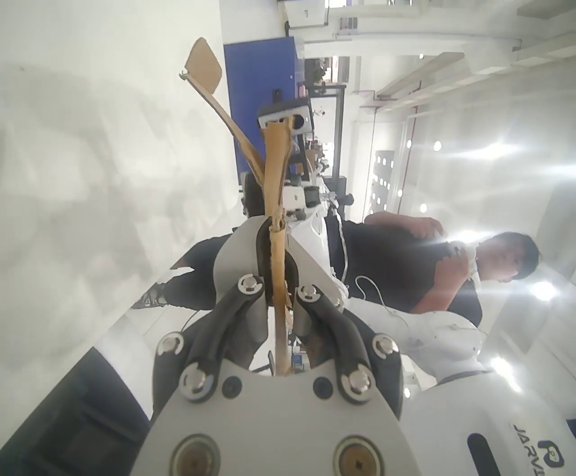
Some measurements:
Question: Estimate, in the real 3D scene, the distance from the spot at pixel (102, 310) to the spot at pixel (59, 281). Answer in cm.
Answer: 5.4 centimeters

Question: Estimate, in the real 3D scene, the distance from the spot at pixel (335, 21) to the spot at pixel (252, 52). Answer in cm.
Answer: 611.4 centimeters

Question: Estimate, in the real 3D scene, the distance from the spot at pixel (160, 227) to the spot at pixel (381, 92). Answer in cm.
Answer: 795.3 centimeters

Question: quick check: the spot at pixel (59, 281) or the spot at pixel (335, 21) closer to cam?
Answer: the spot at pixel (59, 281)

Question: Compare the spot at pixel (102, 310) with the spot at pixel (160, 227): which one is closer to the camera?
Answer: the spot at pixel (102, 310)

